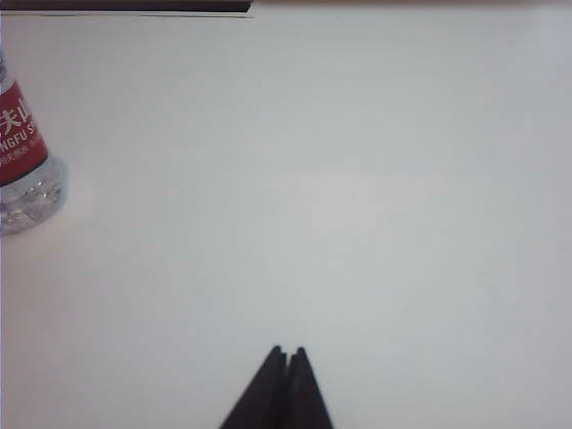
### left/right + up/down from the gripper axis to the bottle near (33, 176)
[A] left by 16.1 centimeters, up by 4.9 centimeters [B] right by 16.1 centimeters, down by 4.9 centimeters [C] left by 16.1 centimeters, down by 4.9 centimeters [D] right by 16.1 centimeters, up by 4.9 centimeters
[C] left by 16.1 centimeters, down by 4.9 centimeters

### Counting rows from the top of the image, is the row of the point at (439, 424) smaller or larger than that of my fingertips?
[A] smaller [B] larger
[B] larger

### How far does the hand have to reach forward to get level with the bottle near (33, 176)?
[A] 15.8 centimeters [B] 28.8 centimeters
[A] 15.8 centimeters

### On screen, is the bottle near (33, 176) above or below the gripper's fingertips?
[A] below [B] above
[B] above

